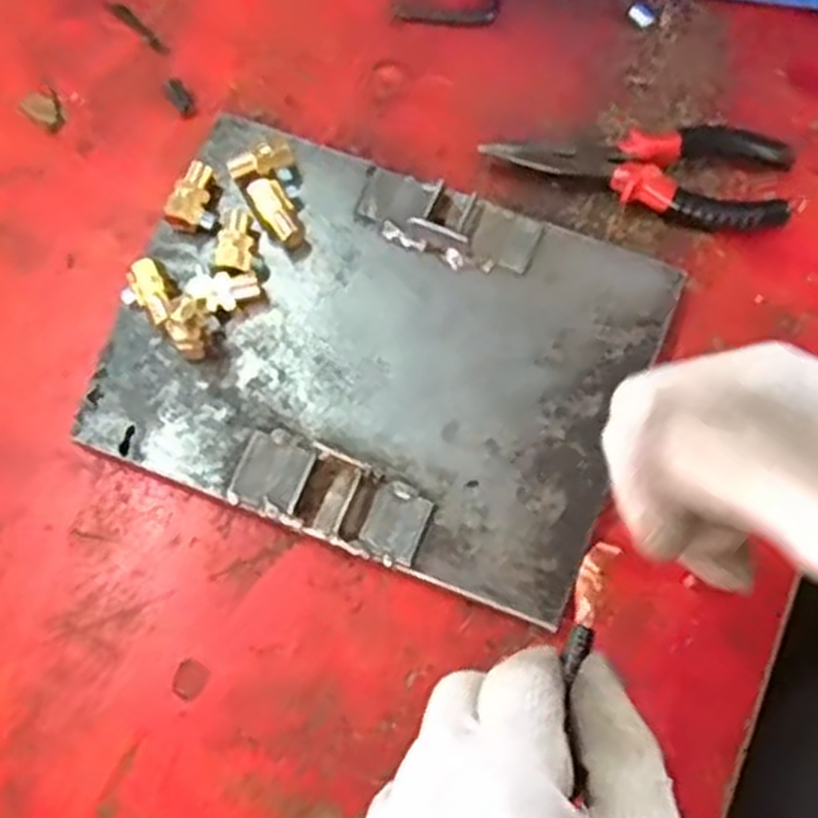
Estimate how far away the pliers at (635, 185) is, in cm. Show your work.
Opposite edges: (478, 153), (793, 153)
Physical span parallel to the image plane ≈ 16.4 cm
Apparent span = 793 - 478 = 315 px
Focal length ≈ 940 px
Depth = focal length * physical span / apparent span = 940 * 16.4 / 315 = 48.9 cm
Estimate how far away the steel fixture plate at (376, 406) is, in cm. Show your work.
Opposite edges: (114, 317), (604, 502)
Physical span parallel to the image plane ≈ 26.0 cm
Apparent span = sqrt((604 - 114)^2 + (502 - 317)^2) = 524 px
Depth = focal length * physical span / apparent span = 940 * 26.0 / 524 = 46.6 cm
